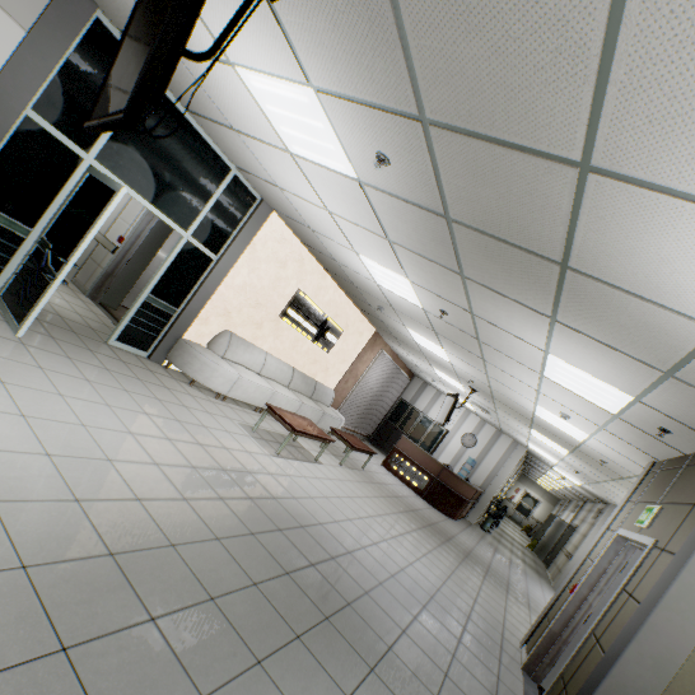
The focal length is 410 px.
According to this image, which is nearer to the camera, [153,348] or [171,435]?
[171,435]

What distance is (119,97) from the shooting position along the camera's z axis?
2056 mm

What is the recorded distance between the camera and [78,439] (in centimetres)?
333

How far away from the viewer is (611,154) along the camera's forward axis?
6.41 ft

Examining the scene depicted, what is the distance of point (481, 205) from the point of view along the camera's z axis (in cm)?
300

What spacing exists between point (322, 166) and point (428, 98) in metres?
2.00

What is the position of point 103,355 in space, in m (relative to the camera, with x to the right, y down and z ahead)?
(-3.34, 0.13, 5.57)

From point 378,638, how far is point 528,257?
11.4ft

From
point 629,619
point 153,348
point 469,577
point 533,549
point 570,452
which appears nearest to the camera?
point 629,619

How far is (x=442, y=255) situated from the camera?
13.8 feet

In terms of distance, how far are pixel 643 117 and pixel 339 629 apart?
379cm

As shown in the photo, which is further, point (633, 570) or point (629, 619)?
point (633, 570)

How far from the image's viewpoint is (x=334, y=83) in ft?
9.43

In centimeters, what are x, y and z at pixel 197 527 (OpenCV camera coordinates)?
(-123, 149, 326)

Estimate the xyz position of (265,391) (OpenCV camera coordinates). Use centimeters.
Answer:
(-164, 90, 808)

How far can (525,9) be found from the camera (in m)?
1.66

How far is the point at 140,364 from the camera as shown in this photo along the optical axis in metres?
6.27

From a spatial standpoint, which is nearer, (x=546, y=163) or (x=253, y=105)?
(x=546, y=163)

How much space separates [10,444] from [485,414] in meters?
12.5

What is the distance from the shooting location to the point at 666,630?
2.82 metres

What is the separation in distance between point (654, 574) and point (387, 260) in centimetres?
431

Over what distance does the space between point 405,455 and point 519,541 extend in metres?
11.2

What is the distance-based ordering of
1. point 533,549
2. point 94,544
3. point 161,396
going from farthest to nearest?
point 533,549 → point 161,396 → point 94,544
